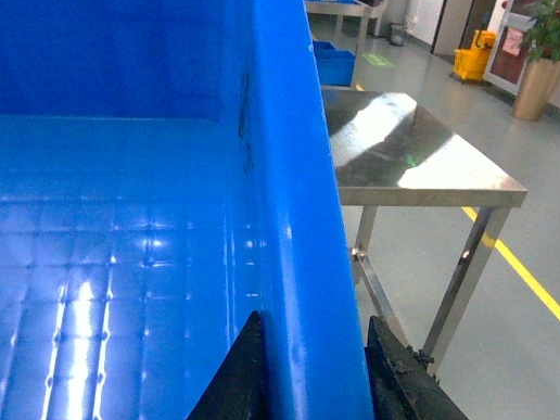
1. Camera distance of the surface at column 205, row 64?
248 mm.
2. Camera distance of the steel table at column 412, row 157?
907 mm.
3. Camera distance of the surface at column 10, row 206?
252 mm.
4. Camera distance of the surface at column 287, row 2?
122 mm.
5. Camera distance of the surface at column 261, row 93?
111 mm.
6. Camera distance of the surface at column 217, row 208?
264 mm.
